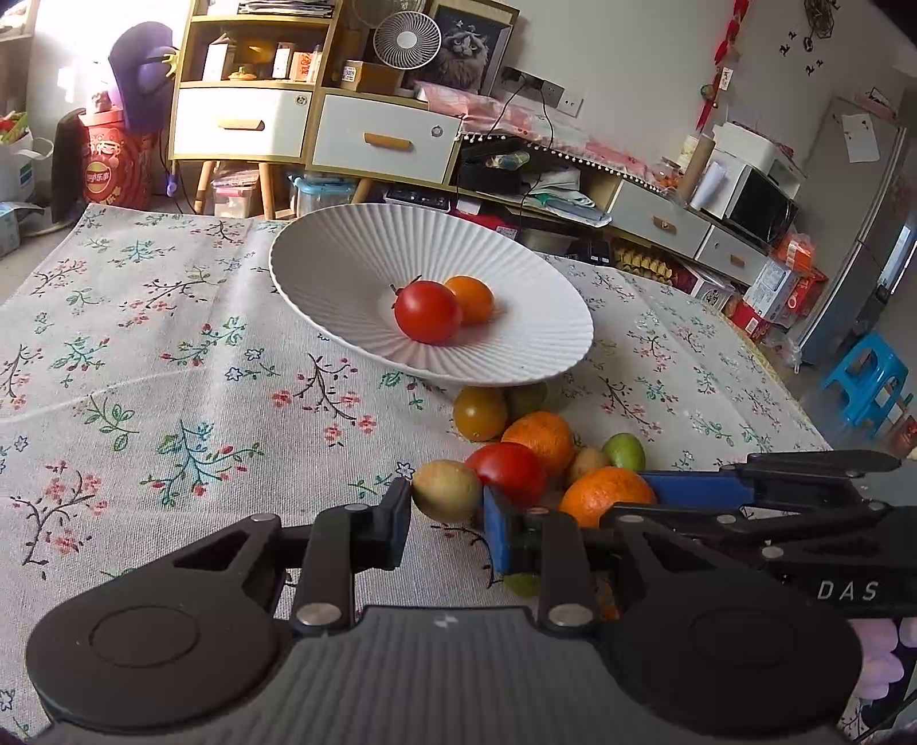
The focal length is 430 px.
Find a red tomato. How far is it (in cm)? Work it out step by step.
Pixel: (510, 466)
Edges: (482, 447), (542, 492)
Size in pixels = √((542 − 482)² + (492 − 447)²) = 75 px
Real size ≈ 3.1 cm
Distance from the camera = focal length × real size ÷ size in pixels = 430 × 3.1 ÷ 75 = 17.8 cm
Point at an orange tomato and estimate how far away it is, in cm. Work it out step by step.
Pixel: (475, 298)
Edges: (462, 275), (483, 323)
Size in pixels = √((483 − 462)² + (323 − 275)²) = 52 px
Real size ≈ 3.4 cm
Distance from the camera = focal length × real size ÷ size in pixels = 430 × 3.4 ÷ 52 = 28.1 cm
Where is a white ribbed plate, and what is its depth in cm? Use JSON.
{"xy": [336, 262], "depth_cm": 27.0}
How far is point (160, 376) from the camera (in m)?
0.186
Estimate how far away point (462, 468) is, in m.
0.151
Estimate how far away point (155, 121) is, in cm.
77.7
